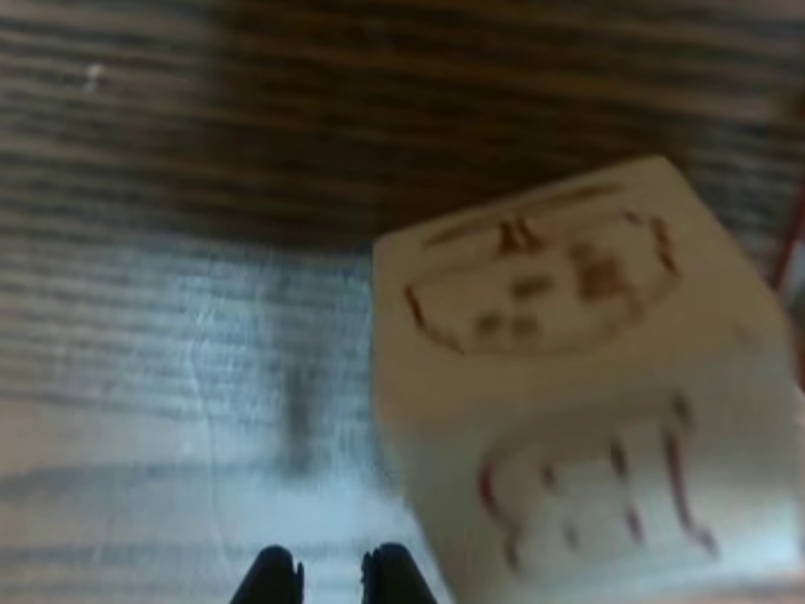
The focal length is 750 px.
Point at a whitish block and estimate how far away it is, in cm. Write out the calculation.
Pixel: (584, 360)
Endpoints: (380, 428), (791, 351)
Apparent size = √((791 - 380)² + (428 - 351)²) = 418 px
True size ≈ 2.9 cm
Distance from the camera = focal length × true size / apparent size = 750 × 2.9 / 418 = 5.2 cm
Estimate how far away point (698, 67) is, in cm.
6.9
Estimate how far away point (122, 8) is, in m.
0.07
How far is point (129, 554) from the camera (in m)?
0.12
